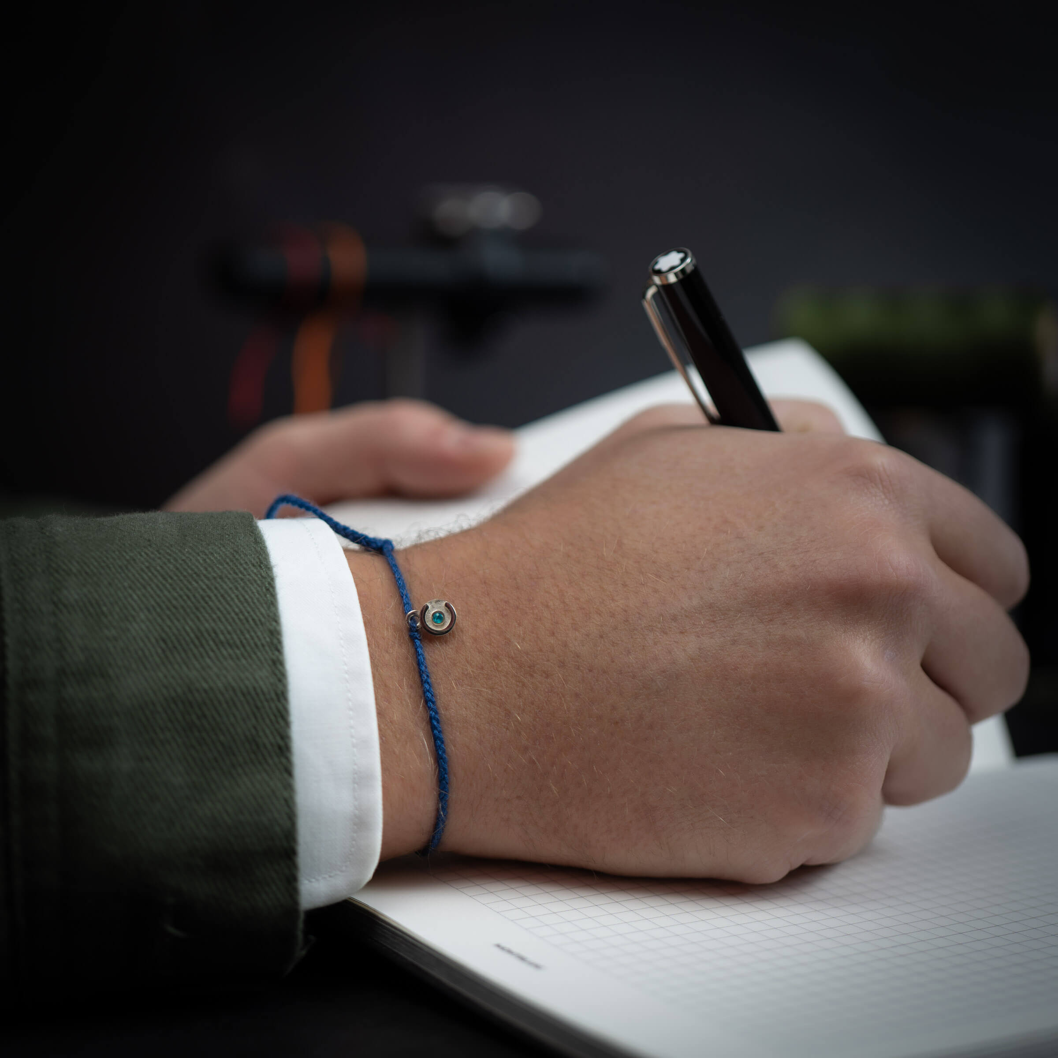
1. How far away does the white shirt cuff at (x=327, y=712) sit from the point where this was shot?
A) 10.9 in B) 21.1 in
A
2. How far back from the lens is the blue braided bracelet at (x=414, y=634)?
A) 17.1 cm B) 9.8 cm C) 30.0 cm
C
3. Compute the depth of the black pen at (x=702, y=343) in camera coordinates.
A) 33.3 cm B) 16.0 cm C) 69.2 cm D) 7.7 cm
A
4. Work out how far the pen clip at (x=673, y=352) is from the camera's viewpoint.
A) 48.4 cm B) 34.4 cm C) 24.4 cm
B
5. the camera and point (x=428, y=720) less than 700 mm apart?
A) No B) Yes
B
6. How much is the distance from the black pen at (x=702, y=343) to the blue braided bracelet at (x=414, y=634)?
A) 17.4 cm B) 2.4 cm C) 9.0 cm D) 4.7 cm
C
